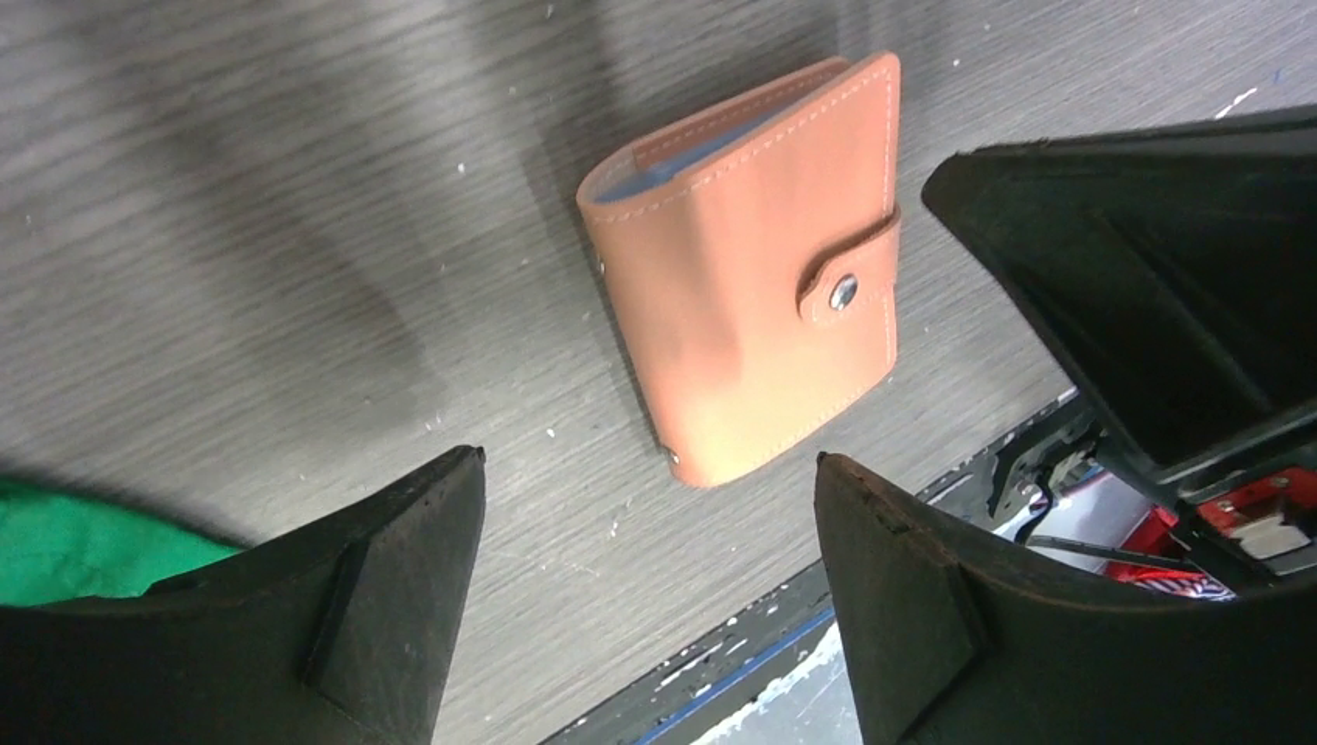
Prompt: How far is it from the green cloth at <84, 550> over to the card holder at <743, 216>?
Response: Around 146 mm.

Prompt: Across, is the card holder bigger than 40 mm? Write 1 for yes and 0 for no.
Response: 1

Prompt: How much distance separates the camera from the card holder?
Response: Around 141 mm.

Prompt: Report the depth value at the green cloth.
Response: Around 128 mm.

